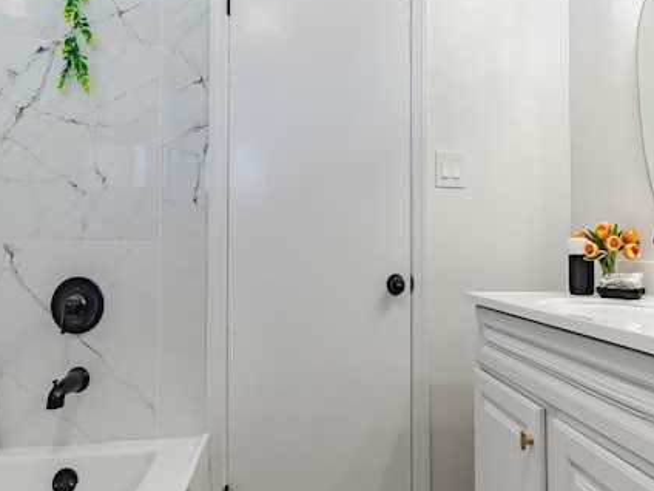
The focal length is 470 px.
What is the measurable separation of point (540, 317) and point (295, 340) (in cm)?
87

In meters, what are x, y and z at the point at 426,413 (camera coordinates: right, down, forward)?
(0.36, 0.60, 1.62)

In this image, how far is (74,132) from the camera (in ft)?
5.03

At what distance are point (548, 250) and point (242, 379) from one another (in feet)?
3.96

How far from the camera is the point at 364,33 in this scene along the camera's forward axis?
1.67 metres

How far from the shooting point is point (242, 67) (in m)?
1.62

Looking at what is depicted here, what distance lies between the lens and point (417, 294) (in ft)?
5.36

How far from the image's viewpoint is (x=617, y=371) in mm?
757

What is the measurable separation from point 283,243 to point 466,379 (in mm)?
822

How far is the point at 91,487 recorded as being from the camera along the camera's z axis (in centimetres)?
142

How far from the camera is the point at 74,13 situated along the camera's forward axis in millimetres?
1527

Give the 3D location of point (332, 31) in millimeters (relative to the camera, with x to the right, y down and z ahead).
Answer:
(24, -740, 1654)

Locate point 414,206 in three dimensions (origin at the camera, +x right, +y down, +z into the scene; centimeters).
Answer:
(31, -14, 165)

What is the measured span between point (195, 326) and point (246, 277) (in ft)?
0.75

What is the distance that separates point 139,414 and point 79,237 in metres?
0.59

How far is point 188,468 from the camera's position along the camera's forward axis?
1.34 metres

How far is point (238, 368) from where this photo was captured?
5.18 ft

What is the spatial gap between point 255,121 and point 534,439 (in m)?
1.26
